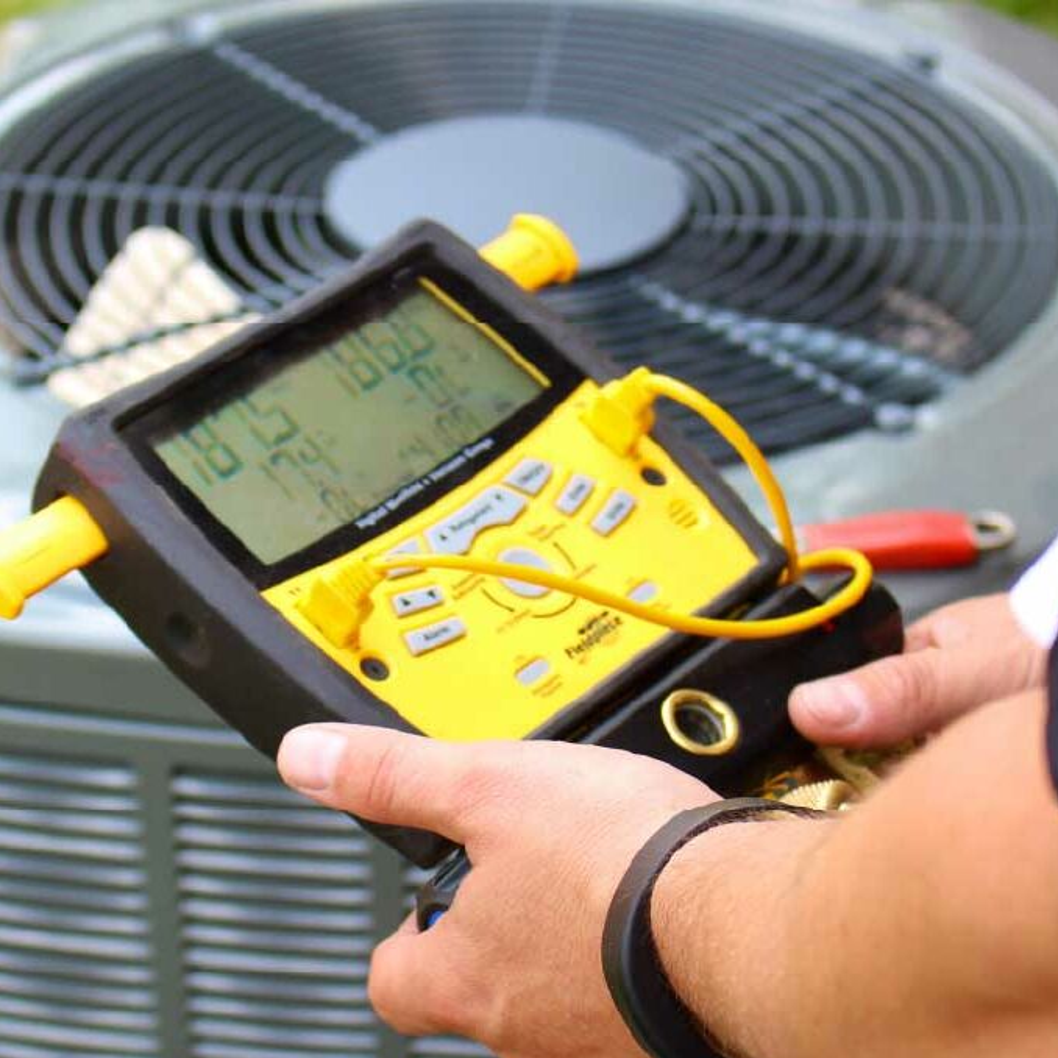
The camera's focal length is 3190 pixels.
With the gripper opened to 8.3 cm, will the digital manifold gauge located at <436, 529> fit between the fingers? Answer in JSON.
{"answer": false}

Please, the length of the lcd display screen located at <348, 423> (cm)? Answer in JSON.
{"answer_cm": 8.7}

